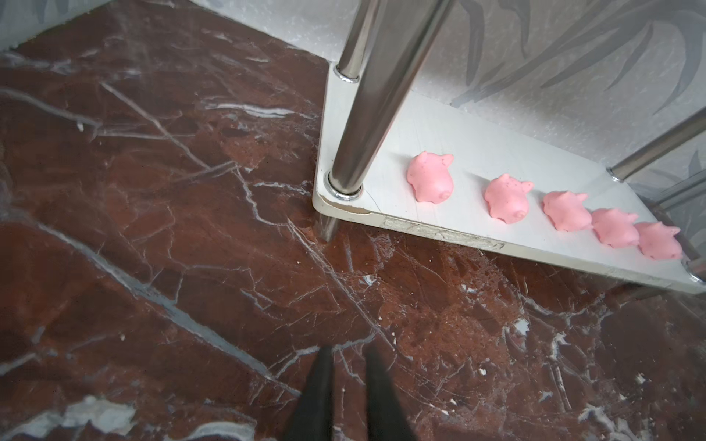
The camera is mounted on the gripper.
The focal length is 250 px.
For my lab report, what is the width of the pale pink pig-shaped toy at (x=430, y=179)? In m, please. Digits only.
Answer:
0.035
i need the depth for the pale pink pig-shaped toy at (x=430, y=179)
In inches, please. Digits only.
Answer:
7.6
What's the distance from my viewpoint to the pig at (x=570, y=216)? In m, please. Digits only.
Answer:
0.245
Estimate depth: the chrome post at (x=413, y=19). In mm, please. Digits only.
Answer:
101
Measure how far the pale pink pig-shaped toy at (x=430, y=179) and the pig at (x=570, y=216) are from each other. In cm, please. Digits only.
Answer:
16.5
